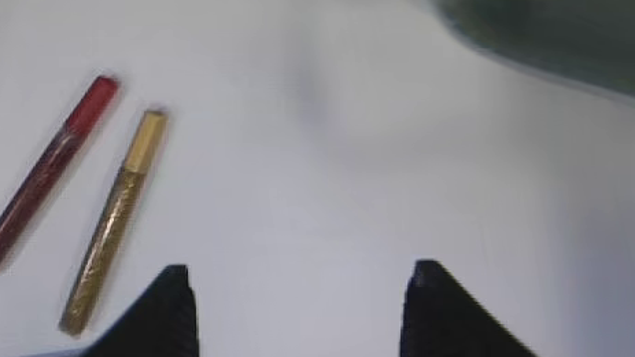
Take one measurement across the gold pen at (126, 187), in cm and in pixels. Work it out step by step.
Physical size ≈ 13.2 cm
Edges: (68, 332), (158, 109)
Size in the image = √((158 - 68)² + (332 - 109)²) = 240 px
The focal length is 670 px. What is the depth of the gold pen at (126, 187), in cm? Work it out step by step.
Depth = focal length · physical size / size in the image = 670 · 13.2 / 240 = 36.9 cm
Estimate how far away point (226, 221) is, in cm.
35.8
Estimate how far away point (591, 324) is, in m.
0.324
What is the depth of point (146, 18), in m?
0.361
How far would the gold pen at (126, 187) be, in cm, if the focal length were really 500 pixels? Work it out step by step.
Depth = focal length · physical size / size in the image = 500 · 13.2 / 240 = 27.5 cm
